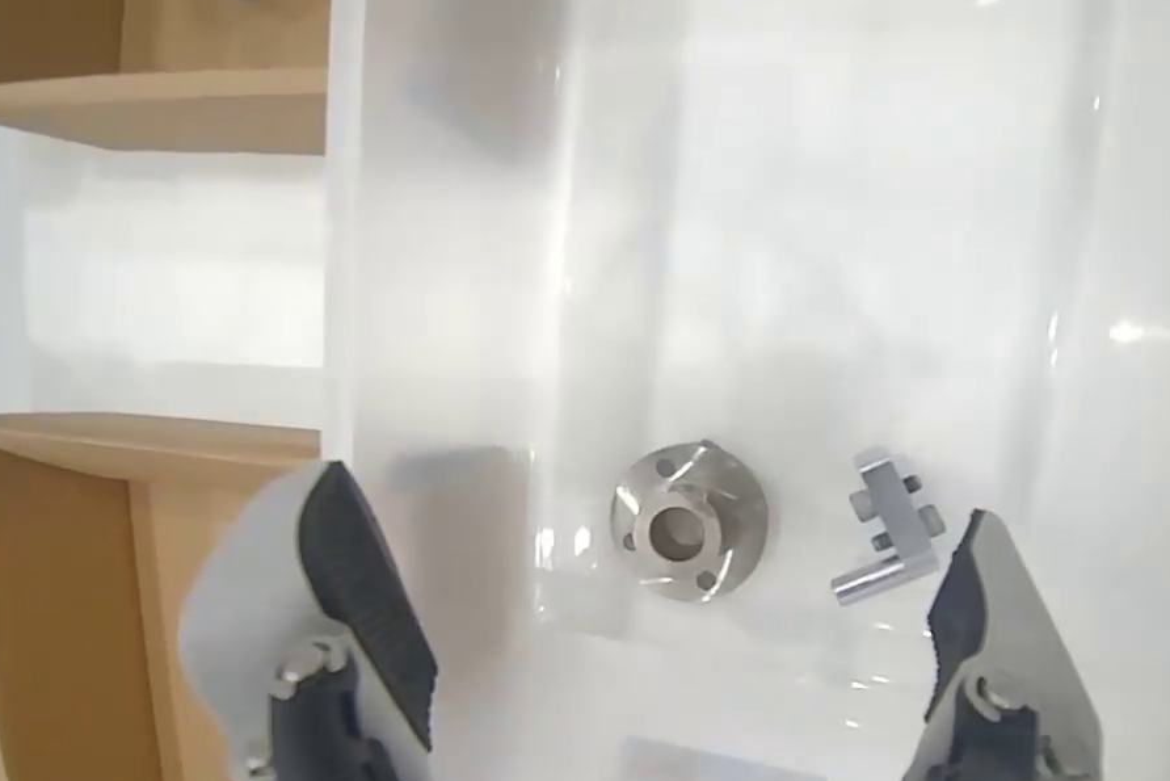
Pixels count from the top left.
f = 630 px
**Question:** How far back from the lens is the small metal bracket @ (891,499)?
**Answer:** 192 millimeters, roughly.

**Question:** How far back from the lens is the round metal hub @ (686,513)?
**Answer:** 205 millimeters, roughly.

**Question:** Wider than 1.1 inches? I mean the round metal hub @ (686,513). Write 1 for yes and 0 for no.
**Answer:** 1

